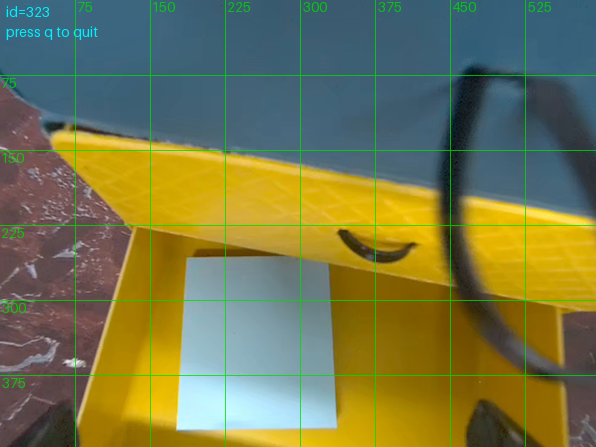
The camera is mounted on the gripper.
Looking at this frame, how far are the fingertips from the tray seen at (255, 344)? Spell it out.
twelve centimetres

